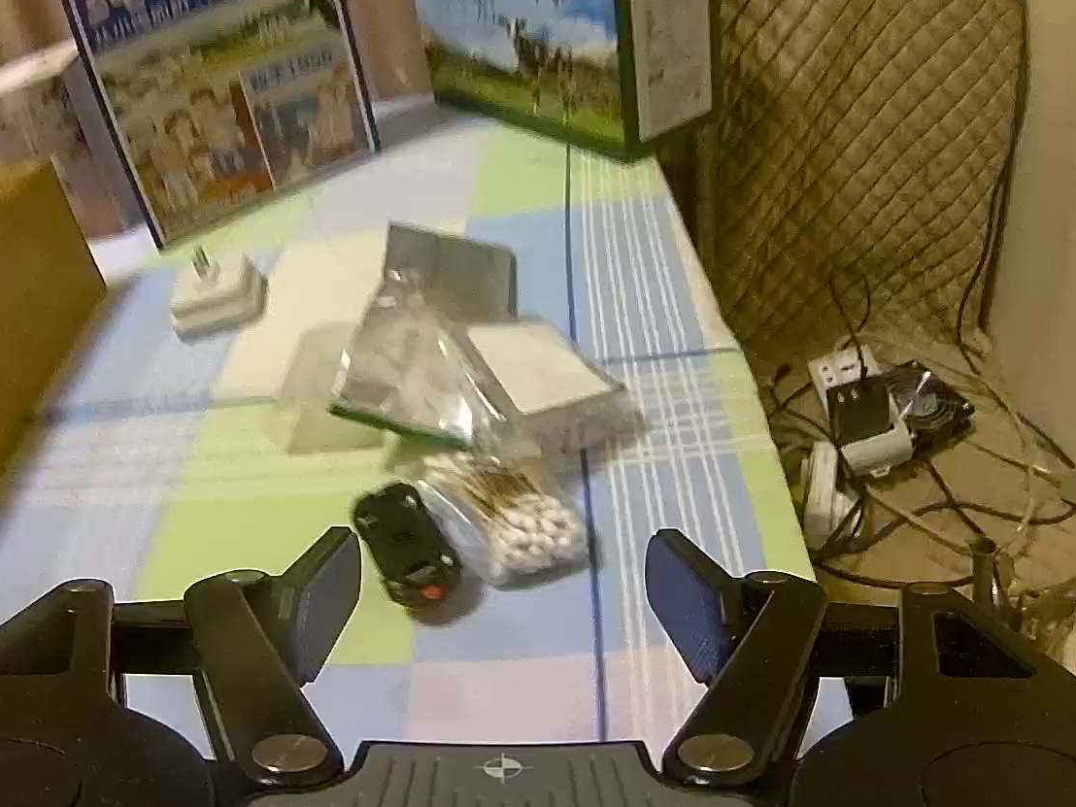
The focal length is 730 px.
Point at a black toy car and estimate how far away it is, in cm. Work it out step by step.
Location: (414, 558)
Opposite edges: (377, 568), (444, 534)
Span in the image = sqrt((444 - 377)^2 + (568 - 534)^2) = 75 px
Physical span ≈ 3.2 cm
Depth = focal length * physical span / span in the image = 730 * 3.2 / 75 = 31.1 cm
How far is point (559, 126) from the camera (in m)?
0.597
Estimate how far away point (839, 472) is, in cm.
65.2
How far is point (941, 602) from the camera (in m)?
0.076
